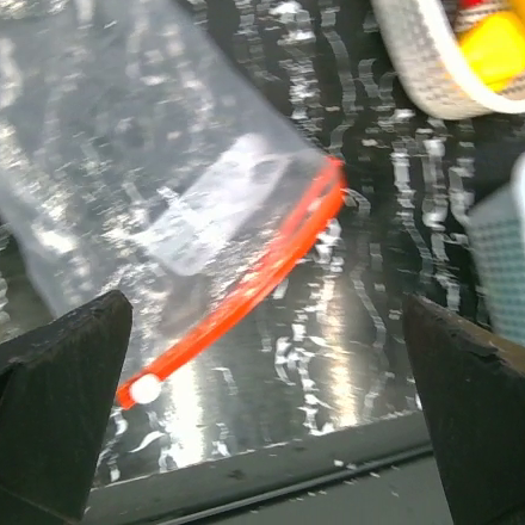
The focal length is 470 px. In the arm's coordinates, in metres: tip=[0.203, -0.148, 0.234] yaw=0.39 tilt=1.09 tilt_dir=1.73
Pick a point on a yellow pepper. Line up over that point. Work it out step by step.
Yellow pepper: at (500, 48)
Going straight down, the gripper lands at: (155, 314)
Offset right in the image: about 0.292 m
Offset up in the image: about 0.250 m
Image right, in the arm's axes = (cos(yaw), sin(yaw)) = (cos(0.39), sin(0.39)) = (0.925, 0.380)
Image up, in the arm's axes = (-sin(yaw), cos(yaw)) = (-0.380, 0.925)
Move = offset right * image right + offset up * image up = 0.292 * (0.925, 0.380) + 0.250 * (-0.380, 0.925) = (0.175, 0.342) m
Goal = tip + move = (0.203, -0.148) + (0.175, 0.342) = (0.378, 0.194) m
Length of the move = sqrt(0.175^2 + 0.342^2) = 0.384 m
Lined up to begin with (within 0.02 m)? 0.384 >= 0.02, so no
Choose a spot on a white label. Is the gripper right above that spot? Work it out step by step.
White label: at (203, 217)
Going straight down, the gripper lands at: (155, 314)
Offset right in the image: about 0.034 m
Offset up in the image: about 0.078 m
Image right, in the arm's axes = (cos(yaw), sin(yaw)) = (cos(0.39), sin(0.39)) = (0.925, 0.380)
Image up, in the arm's axes = (-sin(yaw), cos(yaw)) = (-0.380, 0.925)
Move = offset right * image right + offset up * image up = 0.034 * (0.925, 0.380) + 0.078 * (-0.380, 0.925) = (0.002, 0.085) m
Goal = tip + move = (0.203, -0.148) + (0.002, 0.085) = (0.205, -0.063) m
Length of the move = sqrt(0.002^2 + 0.085^2) = 0.085 m
Lined up (within 0.02 m)? 0.085 >= 0.02, so no
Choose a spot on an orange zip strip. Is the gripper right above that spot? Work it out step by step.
Orange zip strip: at (261, 285)
Going straight down, the gripper lands at: (155, 314)
Offset right in the image: about 0.045 m
Offset up in the image: about 0.016 m
Image right, in the arm's axes = (cos(yaw), sin(yaw)) = (cos(0.39), sin(0.39)) = (0.925, 0.380)
Image up, in the arm's axes = (-sin(yaw), cos(yaw)) = (-0.380, 0.925)
Move = offset right * image right + offset up * image up = 0.045 * (0.925, 0.380) + 0.016 * (-0.380, 0.925) = (0.036, 0.032) m
Goal = tip + move = (0.203, -0.148) + (0.036, 0.032) = (0.239, -0.116) m
Length of the move = sqrt(0.036^2 + 0.032^2) = 0.048 m
Lined up (within 0.02 m)? 0.048 >= 0.02, so no
